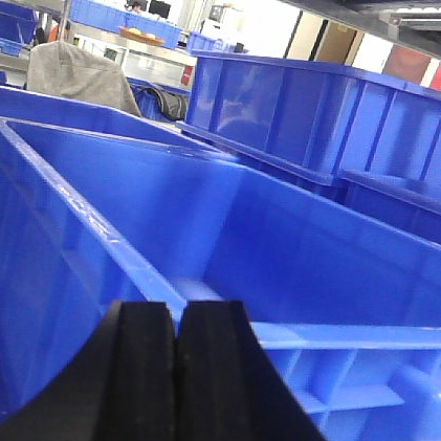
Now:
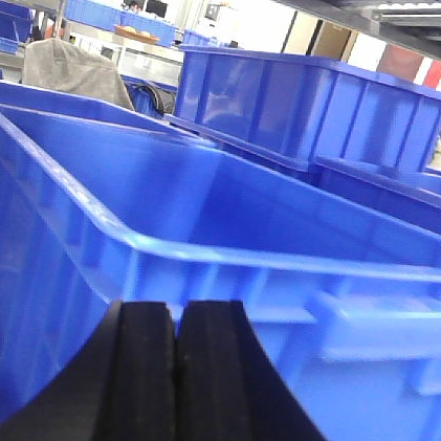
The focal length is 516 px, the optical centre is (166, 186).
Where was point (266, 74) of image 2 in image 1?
[286, 82]
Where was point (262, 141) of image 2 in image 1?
[282, 153]
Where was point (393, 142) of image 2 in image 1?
[419, 154]
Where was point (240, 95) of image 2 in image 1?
[255, 102]
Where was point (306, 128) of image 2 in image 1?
[330, 139]
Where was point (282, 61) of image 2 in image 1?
[304, 69]
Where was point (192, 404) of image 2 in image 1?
on the gripper
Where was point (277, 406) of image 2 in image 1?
on the gripper
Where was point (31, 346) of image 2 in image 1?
hidden
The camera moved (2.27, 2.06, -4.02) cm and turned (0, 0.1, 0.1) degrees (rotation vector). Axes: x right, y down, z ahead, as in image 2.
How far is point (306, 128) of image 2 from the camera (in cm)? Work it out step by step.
In image 1: (330, 139)
Lens distortion: small
Corrected for the turn = (330, 139) rotated by (0, -0.1, -0.1) degrees = (329, 139)
Shift in x = 329 - 306 = 23 px
Pixels from centre = 329 - 166 = 163 px
Depth = (focal length * move right - pixels from centre * move ahead) / shift = (516 * 2.27 - 163 * (-4.02)) / 23 = (1171.32 - (-655.26)) / 23 = 1826.58 / 23 = 79.4 cm
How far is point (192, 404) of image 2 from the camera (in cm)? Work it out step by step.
In image 1: it moves with the camera, so can't triangulate
Depth ~ 8.0 cm
